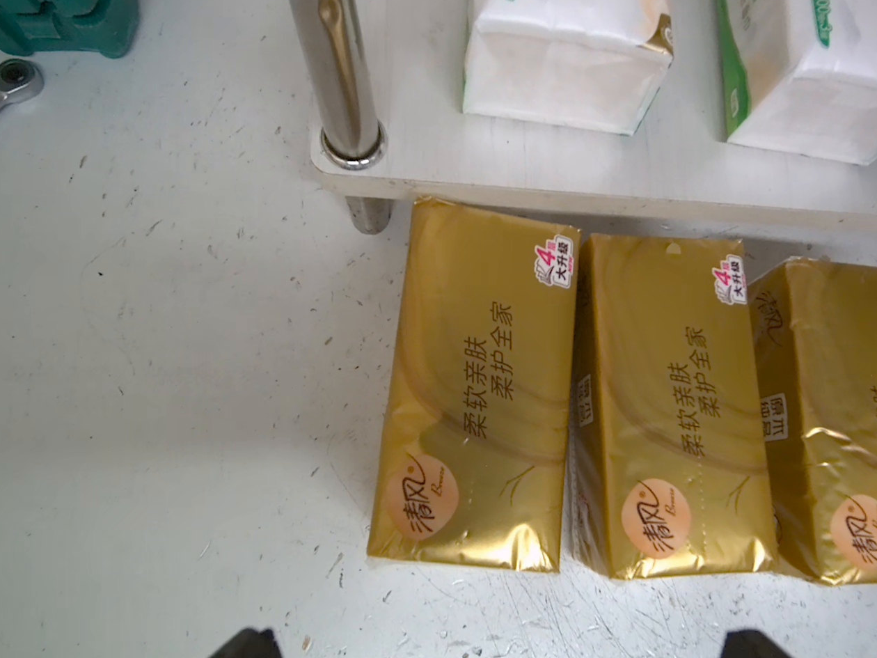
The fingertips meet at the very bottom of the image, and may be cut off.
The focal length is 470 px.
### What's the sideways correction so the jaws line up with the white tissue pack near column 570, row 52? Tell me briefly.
0.030 m to the right.

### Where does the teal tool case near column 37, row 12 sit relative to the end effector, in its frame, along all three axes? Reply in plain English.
0.247 m to the left, 0.144 m up and 0.244 m forward from the fingertips.

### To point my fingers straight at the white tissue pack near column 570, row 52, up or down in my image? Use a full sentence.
Shift up, then it points at the white tissue pack near column 570, row 52.

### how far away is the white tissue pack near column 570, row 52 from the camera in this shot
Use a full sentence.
The white tissue pack near column 570, row 52 sits about 0.200 m away.

